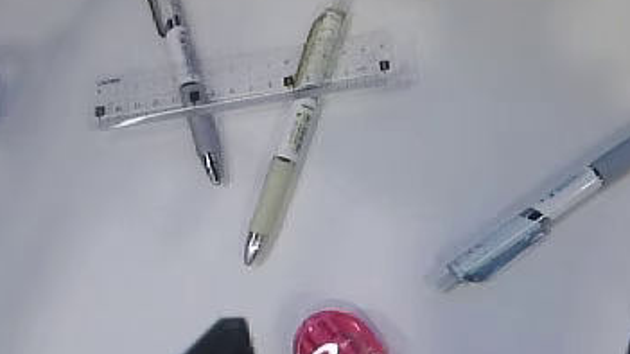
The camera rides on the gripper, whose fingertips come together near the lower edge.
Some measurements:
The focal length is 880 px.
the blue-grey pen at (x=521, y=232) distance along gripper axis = 26 cm.
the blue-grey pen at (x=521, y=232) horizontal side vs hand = Right.
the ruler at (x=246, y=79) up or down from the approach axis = Down.
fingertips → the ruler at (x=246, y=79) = 36 cm.
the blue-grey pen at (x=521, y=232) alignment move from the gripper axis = Right: 5 cm, down: 13 cm.
